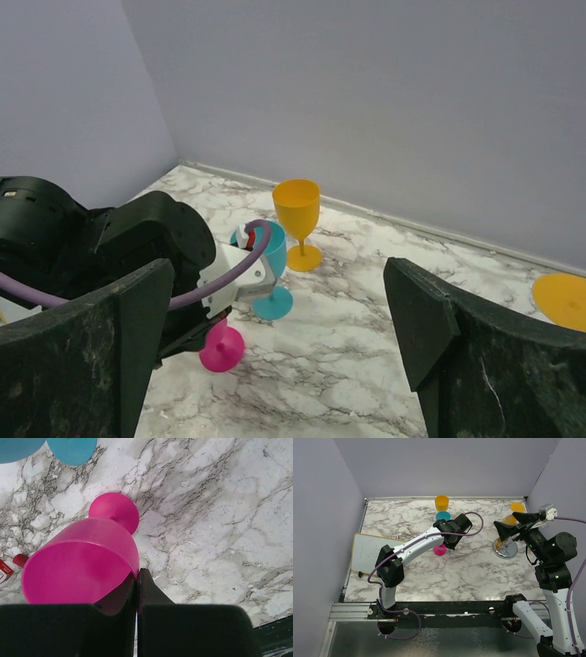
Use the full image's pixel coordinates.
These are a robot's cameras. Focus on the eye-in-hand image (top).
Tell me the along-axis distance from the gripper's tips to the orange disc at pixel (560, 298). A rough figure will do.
Looking down the gripper's axis, the fingertips are behind the orange disc at pixel (560, 298) by 3 inches.
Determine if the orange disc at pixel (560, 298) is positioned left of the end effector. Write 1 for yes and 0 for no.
0
